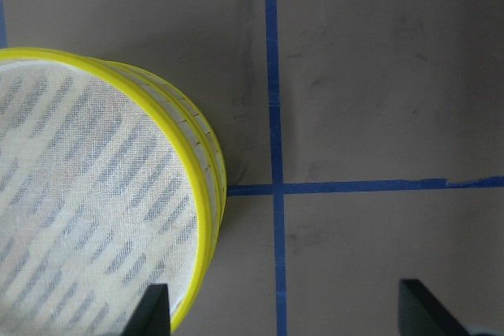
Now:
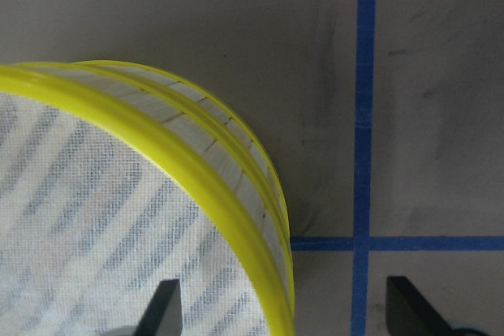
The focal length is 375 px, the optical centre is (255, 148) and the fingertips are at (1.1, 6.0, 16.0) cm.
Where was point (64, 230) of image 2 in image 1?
[73, 156]
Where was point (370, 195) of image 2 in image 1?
[282, 153]
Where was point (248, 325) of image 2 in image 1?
[189, 216]
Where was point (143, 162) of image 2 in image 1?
[123, 111]
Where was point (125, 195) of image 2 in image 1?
[112, 132]
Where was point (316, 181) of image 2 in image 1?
[245, 144]
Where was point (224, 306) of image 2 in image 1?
[173, 203]
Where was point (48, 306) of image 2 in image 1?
[60, 207]
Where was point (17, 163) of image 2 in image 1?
[45, 114]
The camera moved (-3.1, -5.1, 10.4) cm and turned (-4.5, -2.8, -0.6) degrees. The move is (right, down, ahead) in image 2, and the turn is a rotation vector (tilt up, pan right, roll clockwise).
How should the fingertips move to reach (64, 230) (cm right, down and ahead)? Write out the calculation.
Match in image 1: (73, 156)
Lens distortion: small
Without the rotation = (73, 156) rotated by (4.5, 2.8, 0.6) degrees = (95, 125)
Parallax in y = 125 - 230 = -105 px
Pixels from centre = 125 - 148 = -23 px
Depth = (focal length · move down - pixels from centre · move ahead) / parallax = (375 · (-5.1) - (-23) · 10.4) / (-105) = (-1912.5 - (-239.2)) / (-105) = -1673.3 / (-105) = 15.9 cm
Right of the camera = (x - centre x) · depth / focal length = (64 - 255) · 15.9 / 375 = -8.1 cm
Down from the camera = (y - centre y) · depth / focal length = (230 - 148) · 15.9 / 375 = 3.5 cm
Offset = (right, down, depth) - fingertips = (-8.1, 3.5, 15.9) - (1.1, 6.0, 16.0) = (-9.2, -2.5, -0.1) cm
Would the fingertips close on that exact spot? no
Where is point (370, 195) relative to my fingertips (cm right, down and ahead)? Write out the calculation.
Match in image 1: (282, 153)
Lens distortion: small
Without the rotation = (282, 153) rotated by (4.5, 2.8, 0.6) degrees = (301, 124)
Parallax in y = 124 - 195 = -71 px
Pixels from centre = 124 - 148 = -24 px
Depth = (focal length · move down - pixels from centre · move ahead) / parallax = (375 · (-5.1) - (-24) · 10.4) / (-71) = (-1912.5 - (-249.6)) / (-71) = -1662.9 / (-71) = 23.4 cm
Right of the camera = (x - centre x) · depth / focal length = (370 - 255) · 23.4 / 375 = 7.2 cm
Down from the camera = (y - centre y) · depth / focal length = (195 - 148) · 23.4 / 375 = 2.9 cm
Offset = (right, down, depth) - fingertips = (7.2, 2.9, 23.4) - (1.1, 6.0, 16.0) = (6.1, -3.1, 7.4) cm
Would the fingertips close on that exact spot? no
